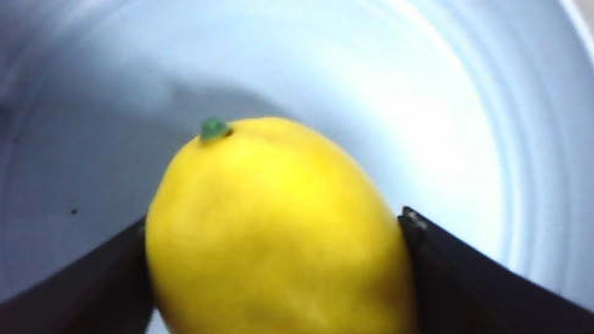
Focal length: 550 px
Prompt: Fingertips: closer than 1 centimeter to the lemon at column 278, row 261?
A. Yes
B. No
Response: B

